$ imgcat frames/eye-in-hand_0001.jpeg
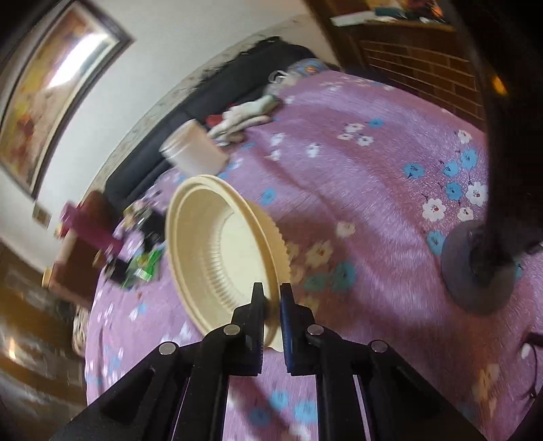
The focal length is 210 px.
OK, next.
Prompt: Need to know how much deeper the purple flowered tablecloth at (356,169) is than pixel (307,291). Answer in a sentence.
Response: The depth of the purple flowered tablecloth at (356,169) exceeds that of pixel (307,291) by 2.8 cm.

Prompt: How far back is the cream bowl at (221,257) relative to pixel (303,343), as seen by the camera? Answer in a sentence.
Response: From the viewpoint, the cream bowl at (221,257) is farther than pixel (303,343) by approximately 10.9 cm.

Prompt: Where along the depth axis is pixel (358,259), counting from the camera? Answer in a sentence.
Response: The depth of pixel (358,259) is 15.7 cm.

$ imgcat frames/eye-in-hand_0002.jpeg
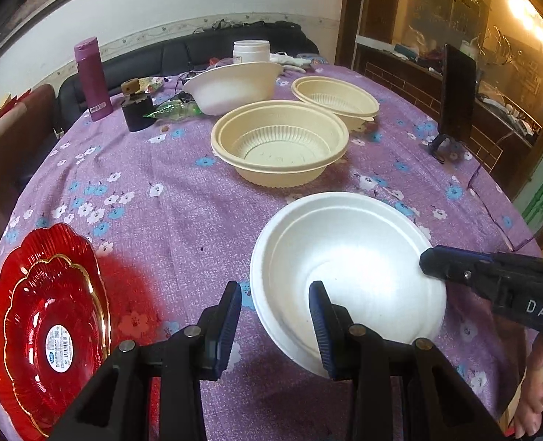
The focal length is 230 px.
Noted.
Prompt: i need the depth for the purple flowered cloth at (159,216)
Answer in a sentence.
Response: Along the camera's viewing axis, the purple flowered cloth at (159,216) is 20.7 cm out.

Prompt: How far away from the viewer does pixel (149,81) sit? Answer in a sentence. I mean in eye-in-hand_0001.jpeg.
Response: The camera depth at pixel (149,81) is 102.3 cm.

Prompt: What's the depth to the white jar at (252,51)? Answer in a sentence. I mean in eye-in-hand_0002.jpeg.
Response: The estimated depth of the white jar at (252,51) from the camera is 39.2 cm.

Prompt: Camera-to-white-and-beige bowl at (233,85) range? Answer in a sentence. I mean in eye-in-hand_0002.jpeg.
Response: Along the camera's viewing axis, the white-and-beige bowl at (233,85) is 25.1 cm out.

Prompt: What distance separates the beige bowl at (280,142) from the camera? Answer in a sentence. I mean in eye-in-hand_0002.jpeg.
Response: Looking through the camera, the beige bowl at (280,142) is about 28.6 cm away.

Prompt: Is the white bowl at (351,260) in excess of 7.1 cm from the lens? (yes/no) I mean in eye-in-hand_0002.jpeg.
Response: yes

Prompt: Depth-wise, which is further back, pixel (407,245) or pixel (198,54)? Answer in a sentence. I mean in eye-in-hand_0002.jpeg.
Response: Of pixel (407,245) and pixel (198,54), the more distant from the viewpoint is pixel (198,54).

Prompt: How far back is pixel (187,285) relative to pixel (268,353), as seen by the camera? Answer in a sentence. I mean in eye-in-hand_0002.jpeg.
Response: From the camera, pixel (187,285) is more distant than pixel (268,353) by 3.1 cm.

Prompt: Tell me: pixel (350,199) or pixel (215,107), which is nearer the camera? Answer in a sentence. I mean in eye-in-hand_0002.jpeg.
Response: Measured from the camera, the closer of pixel (350,199) and pixel (215,107) is pixel (350,199).

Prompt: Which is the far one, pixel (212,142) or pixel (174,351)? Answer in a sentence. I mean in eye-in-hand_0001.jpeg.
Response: For pixel (212,142) versus pixel (174,351), the deeper object is pixel (212,142).

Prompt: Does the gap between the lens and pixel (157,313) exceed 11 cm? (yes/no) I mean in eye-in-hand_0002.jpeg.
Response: yes

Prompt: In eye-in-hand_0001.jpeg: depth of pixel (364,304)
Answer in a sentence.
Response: The camera sees pixel (364,304) at a depth of 14.1 cm.

